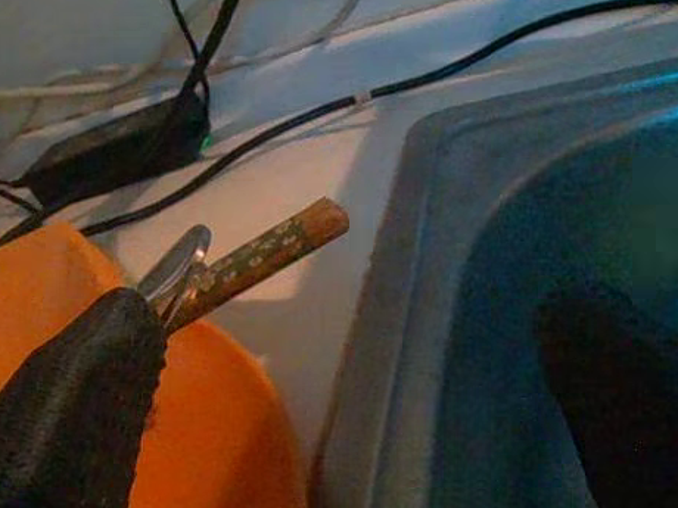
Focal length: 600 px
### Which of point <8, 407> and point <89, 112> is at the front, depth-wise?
Point <8, 407>.

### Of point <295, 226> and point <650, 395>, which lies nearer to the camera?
Point <650, 395>.

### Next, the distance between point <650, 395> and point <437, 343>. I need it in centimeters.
About 13.0 centimeters.

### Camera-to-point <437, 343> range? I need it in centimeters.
About 20.3 centimeters.

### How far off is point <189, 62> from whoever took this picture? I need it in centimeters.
About 39.1 centimeters.

